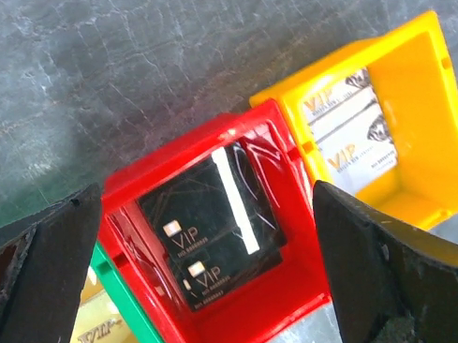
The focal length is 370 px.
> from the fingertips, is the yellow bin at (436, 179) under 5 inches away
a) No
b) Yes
a
